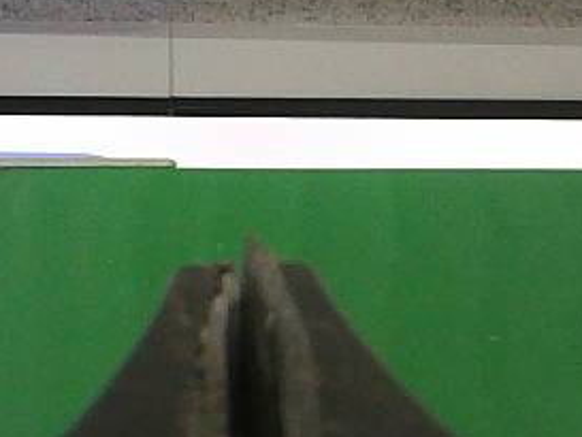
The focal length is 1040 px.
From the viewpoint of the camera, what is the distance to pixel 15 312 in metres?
0.320

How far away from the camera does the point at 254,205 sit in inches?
14.83

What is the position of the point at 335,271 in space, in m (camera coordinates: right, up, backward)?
(0.014, -0.017, -0.344)

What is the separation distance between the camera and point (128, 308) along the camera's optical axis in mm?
325

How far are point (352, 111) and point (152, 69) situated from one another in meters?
0.118

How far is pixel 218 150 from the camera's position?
21.50 inches

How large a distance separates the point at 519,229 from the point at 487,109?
248mm

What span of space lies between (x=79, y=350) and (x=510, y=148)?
30.7 cm

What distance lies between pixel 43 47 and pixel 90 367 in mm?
315

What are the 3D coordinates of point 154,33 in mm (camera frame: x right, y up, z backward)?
(-76, 103, -570)

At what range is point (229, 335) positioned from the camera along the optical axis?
110mm

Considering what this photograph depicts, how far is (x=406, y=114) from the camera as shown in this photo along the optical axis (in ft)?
1.981

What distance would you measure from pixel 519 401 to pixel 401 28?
1.044 feet

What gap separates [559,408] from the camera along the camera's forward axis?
29.4cm

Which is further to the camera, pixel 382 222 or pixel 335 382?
pixel 382 222

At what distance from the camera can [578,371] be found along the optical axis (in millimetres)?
307

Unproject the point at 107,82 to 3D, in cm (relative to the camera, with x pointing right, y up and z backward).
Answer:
(-10.5, 7.7, -58.7)

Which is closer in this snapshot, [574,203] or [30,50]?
[574,203]

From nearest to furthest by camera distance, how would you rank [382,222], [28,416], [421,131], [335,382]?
[335,382], [28,416], [382,222], [421,131]

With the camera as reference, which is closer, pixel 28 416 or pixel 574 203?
pixel 28 416

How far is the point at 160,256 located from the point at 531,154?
0.257 m

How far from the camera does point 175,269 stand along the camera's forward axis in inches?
13.46

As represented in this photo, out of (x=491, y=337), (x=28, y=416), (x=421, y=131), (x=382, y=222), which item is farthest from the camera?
(x=421, y=131)
